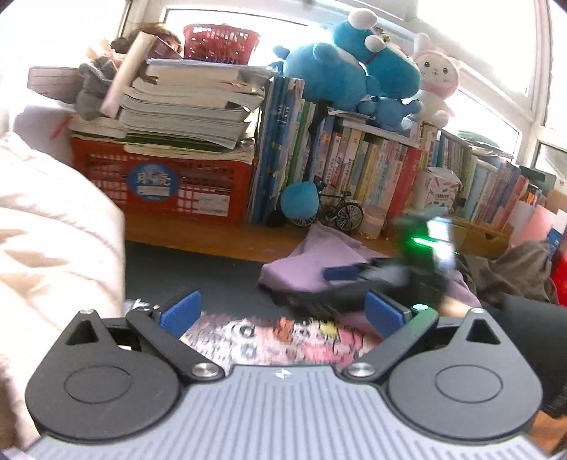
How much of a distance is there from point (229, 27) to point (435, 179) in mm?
546

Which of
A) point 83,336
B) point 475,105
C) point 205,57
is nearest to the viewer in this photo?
point 83,336

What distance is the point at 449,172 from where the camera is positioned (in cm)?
54.7

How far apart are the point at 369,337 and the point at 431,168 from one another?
18.77 inches

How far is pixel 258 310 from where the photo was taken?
1.011ft

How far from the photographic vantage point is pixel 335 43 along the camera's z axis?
460 mm

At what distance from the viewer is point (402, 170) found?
56.8 cm

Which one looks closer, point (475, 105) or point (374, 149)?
point (374, 149)

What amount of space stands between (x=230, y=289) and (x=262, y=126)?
0.296m

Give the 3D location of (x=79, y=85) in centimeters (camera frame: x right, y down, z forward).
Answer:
(-38.2, -27.2, 32.2)

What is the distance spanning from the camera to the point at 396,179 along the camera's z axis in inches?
22.77

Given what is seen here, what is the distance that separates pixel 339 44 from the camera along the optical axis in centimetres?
45.4

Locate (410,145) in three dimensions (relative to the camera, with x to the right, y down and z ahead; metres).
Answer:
(0.288, -0.198, 0.540)

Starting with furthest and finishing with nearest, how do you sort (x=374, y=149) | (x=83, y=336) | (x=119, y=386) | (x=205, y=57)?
(x=374, y=149) → (x=205, y=57) → (x=83, y=336) → (x=119, y=386)

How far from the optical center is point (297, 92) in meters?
0.440

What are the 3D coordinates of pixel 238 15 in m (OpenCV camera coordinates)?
(-0.126, -0.582, 0.527)

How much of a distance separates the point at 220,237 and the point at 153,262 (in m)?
0.137

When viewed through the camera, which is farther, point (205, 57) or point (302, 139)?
point (302, 139)

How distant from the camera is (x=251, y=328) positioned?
27.9 cm

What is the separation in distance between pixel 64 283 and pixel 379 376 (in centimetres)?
19.6

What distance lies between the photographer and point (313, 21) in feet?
1.768
